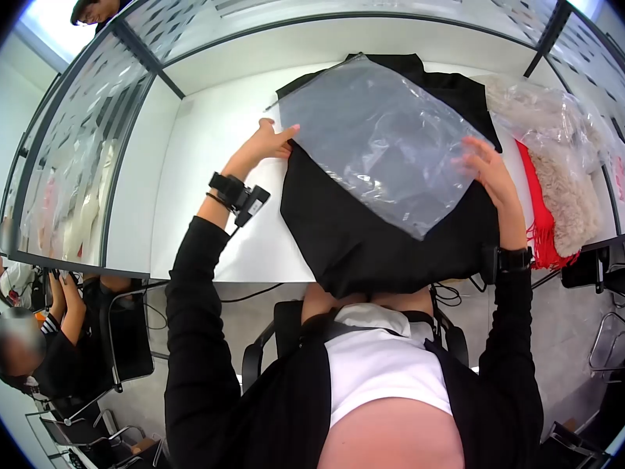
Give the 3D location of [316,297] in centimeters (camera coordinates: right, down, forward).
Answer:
(1.0, 16.1, 60.1)

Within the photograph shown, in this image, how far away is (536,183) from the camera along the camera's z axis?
0.310m

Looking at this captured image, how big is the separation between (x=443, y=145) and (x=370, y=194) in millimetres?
160

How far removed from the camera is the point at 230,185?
12.28 inches

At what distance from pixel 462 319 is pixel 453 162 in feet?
2.805

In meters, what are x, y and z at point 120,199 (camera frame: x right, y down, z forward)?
(-0.491, -0.086, 0.462)

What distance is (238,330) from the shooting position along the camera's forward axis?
109.6 cm

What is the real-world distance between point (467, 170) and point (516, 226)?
0.394 ft

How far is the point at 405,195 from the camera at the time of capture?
346 mm

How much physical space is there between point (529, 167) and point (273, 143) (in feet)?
1.640

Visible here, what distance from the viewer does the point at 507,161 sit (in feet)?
1.129

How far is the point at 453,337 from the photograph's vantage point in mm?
427

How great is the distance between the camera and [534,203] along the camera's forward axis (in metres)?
0.312

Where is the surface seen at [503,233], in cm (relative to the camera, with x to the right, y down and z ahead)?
(29.7, 0.0, 28.7)

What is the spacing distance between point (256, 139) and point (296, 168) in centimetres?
9.1

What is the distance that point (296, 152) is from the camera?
0.408 metres

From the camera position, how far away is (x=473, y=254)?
332 mm
